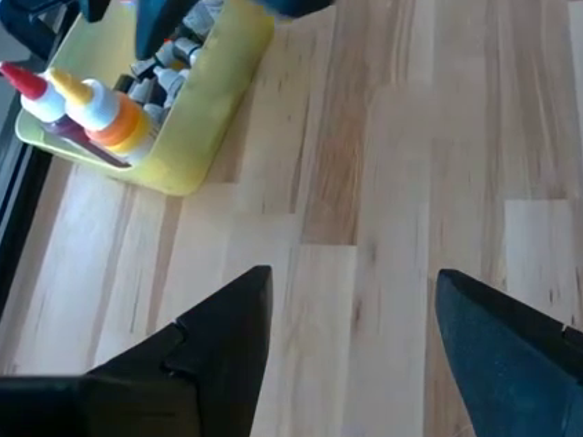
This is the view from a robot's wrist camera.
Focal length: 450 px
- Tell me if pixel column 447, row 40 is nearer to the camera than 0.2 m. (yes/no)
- No
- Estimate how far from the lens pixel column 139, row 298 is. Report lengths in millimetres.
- Looks like 325 mm.
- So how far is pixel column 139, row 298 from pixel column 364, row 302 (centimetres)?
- Around 16.2 cm, point to point.
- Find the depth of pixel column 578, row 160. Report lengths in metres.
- Its depth is about 0.254 m.
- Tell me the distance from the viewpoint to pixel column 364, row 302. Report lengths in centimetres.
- 27.0 cm.
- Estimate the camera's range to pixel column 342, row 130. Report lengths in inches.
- Estimated at 12.4 in.
